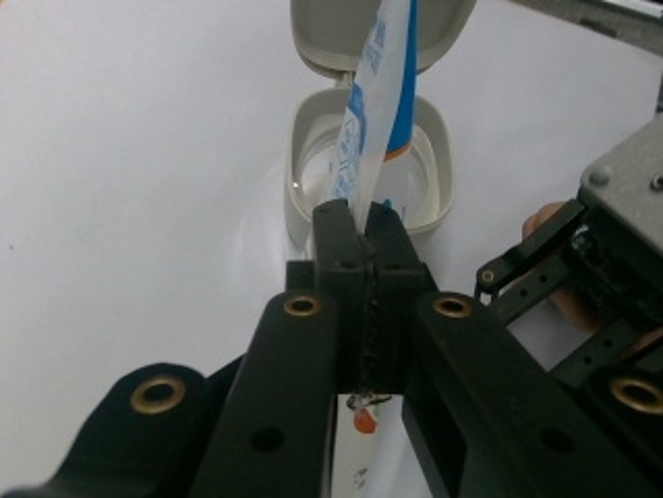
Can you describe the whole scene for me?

A black gripper with brass-colored rings at its joints is pinching a white, blue and orange plastic packet over an open, light-colored container with its lid flipped up. The container sits on a plain white surface. Part of another mechanical arm or gripper is visible on the right side.

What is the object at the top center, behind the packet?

An open, light-colored container with a hinged lid

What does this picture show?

A black robotic gripper holds a white and blue plastic packet above an open pale container on a white surface.

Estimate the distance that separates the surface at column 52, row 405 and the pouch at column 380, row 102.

24.6 cm.

